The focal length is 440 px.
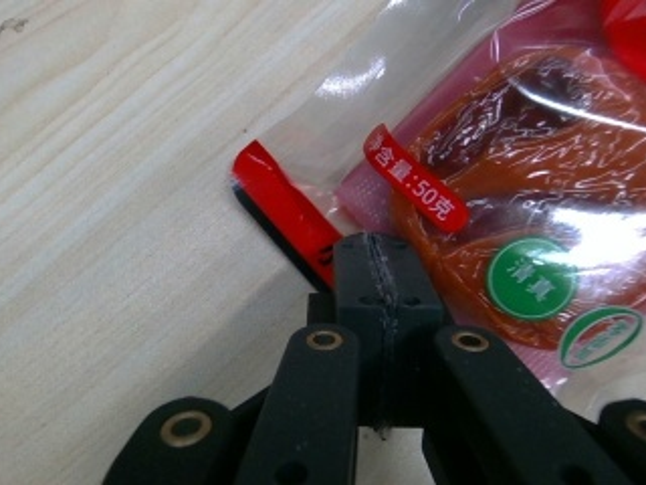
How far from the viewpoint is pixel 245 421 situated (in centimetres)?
6.2

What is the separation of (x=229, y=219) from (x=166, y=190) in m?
0.020

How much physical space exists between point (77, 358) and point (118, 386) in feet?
0.042

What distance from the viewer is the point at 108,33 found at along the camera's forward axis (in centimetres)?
13.4

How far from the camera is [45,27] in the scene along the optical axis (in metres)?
0.135

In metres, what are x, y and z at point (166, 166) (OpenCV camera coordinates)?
(-0.044, -0.021, 0.124)

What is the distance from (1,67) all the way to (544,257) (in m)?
0.156

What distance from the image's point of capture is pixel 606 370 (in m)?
0.092

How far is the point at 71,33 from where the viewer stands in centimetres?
13.4

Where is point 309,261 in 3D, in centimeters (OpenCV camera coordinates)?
(-0.3, 0.5, 10.8)

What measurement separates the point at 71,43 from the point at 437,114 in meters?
0.114

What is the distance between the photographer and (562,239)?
80 millimetres

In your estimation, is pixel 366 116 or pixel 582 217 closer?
pixel 582 217

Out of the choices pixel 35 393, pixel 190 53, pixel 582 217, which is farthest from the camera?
pixel 190 53

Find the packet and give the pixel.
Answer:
[548, 190]

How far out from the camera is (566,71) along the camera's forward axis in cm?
8.3

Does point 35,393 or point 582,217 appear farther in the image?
point 35,393

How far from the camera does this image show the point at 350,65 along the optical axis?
133 millimetres
